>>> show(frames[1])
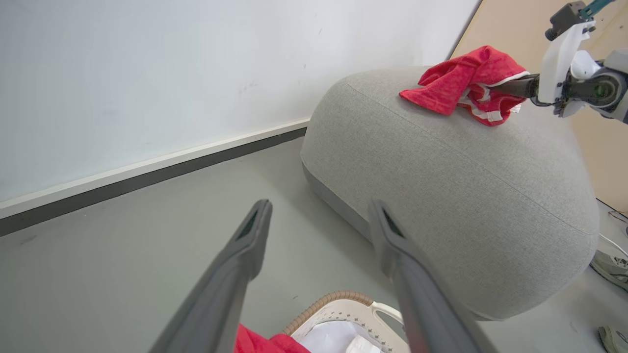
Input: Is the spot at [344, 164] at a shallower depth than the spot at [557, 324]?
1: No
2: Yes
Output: 2
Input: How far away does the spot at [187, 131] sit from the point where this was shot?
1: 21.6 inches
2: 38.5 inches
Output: 1
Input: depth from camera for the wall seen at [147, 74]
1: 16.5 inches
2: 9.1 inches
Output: 1
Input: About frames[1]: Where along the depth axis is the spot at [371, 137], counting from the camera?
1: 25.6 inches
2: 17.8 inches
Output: 2
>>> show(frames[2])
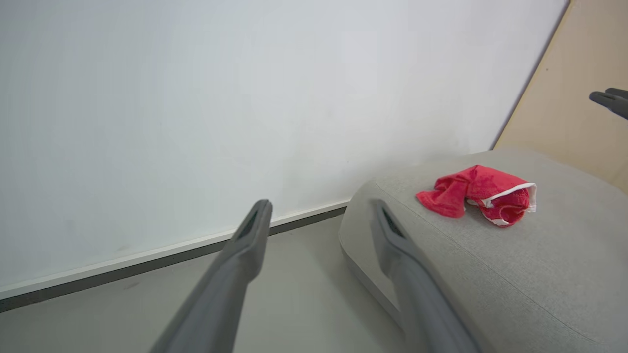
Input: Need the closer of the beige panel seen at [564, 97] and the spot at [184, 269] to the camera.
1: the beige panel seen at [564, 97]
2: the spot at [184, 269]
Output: 2
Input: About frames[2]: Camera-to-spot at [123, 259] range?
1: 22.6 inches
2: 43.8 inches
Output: 1
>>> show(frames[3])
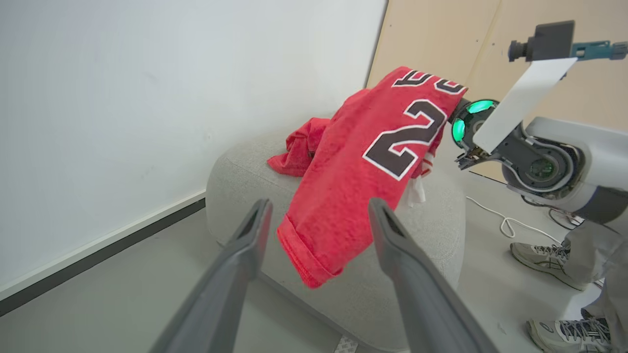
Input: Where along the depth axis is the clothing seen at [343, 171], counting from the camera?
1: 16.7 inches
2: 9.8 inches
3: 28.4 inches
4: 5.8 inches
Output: 2
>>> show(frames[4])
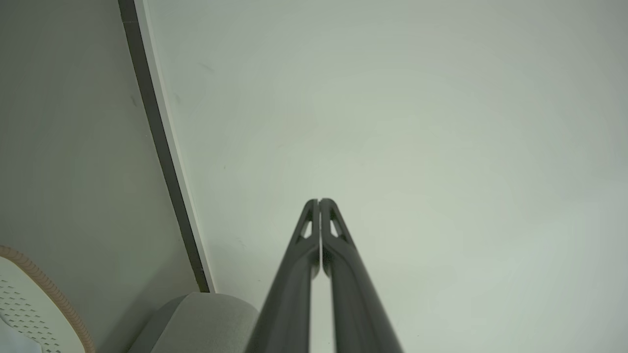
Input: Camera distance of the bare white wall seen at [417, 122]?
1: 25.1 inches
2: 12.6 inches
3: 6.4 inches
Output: 1
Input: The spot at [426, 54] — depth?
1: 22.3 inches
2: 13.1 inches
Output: 1
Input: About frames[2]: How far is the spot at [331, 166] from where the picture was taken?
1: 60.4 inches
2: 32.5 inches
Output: 2
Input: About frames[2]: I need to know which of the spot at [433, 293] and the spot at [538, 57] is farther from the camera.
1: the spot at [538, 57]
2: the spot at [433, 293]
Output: 1
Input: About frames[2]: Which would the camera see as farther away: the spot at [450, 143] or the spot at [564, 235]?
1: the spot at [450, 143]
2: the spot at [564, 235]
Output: 1
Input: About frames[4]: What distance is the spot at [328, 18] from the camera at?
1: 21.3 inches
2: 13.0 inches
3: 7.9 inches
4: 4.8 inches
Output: 1
